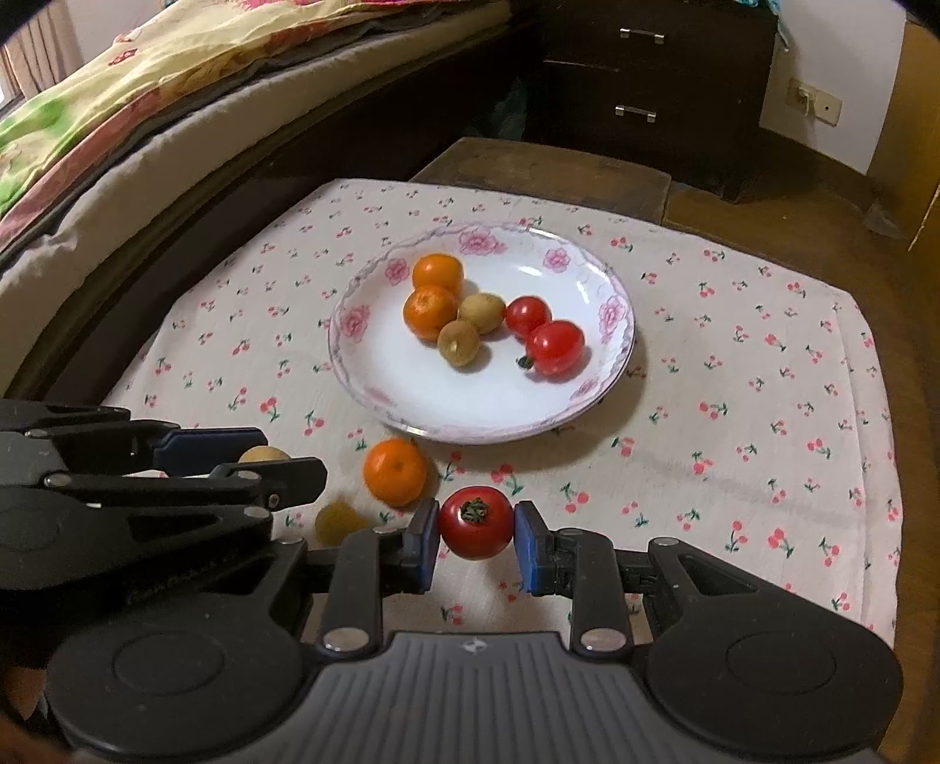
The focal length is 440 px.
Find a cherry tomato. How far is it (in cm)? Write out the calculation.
Position in the image: (556, 346)
Edge pixels: (542, 374), (566, 321)
Span in the image = √((566 − 542)² + (374 − 321)²) = 58 px
Physical span ≈ 3.4 cm
Distance from the camera = focal length × physical span ÷ span in the image = 440 × 3.4 ÷ 58 = 25.8 cm
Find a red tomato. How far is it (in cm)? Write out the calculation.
Position in the image: (477, 523)
Edge pixels: (476, 486), (476, 559)
Span in the image = 559 − 486 = 73 px
Physical span ≈ 2.4 cm
Distance from the camera = focal length × physical span ÷ span in the image = 440 × 2.4 ÷ 73 = 14.5 cm
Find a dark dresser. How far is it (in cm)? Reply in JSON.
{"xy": [657, 83], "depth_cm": 68.2}
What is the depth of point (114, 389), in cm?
28.5
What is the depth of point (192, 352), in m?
0.300
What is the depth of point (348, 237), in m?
0.372
